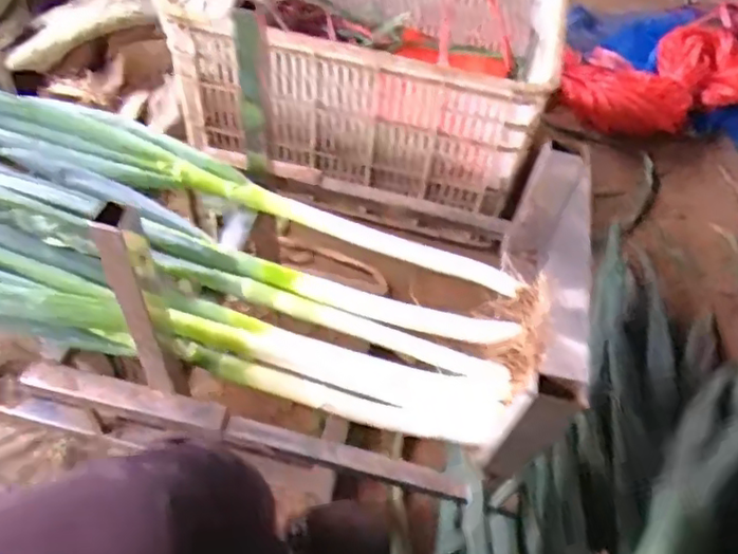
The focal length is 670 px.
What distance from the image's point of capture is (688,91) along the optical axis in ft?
3.687

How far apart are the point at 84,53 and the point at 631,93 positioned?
3.128 feet

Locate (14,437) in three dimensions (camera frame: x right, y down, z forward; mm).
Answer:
(-413, 185, 789)

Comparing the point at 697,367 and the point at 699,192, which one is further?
the point at 699,192

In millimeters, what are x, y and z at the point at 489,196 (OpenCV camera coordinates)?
(169, -114, 932)

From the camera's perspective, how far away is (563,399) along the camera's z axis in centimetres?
49.8

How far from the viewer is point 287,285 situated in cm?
70.2

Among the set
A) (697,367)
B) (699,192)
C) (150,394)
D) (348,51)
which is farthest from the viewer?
(699,192)

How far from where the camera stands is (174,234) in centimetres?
70.5

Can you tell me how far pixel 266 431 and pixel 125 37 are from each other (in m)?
0.794

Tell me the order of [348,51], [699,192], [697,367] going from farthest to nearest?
[699,192] → [697,367] → [348,51]

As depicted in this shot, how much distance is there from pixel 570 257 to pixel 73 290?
1.635 ft

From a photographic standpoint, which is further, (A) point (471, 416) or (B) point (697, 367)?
(B) point (697, 367)

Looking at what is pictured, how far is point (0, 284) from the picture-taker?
61.3cm

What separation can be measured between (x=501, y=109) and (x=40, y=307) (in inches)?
21.70

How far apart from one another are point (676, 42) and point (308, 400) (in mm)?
996

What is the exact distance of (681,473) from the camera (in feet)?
2.082

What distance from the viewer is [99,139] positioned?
0.779 m

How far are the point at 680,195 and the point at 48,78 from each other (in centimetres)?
106.8

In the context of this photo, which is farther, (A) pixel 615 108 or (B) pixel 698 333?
(A) pixel 615 108

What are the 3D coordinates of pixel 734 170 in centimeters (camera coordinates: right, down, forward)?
(61.2, -17.8, 110.6)

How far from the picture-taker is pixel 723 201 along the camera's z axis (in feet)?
3.494

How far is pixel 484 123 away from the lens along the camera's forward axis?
2.730 feet
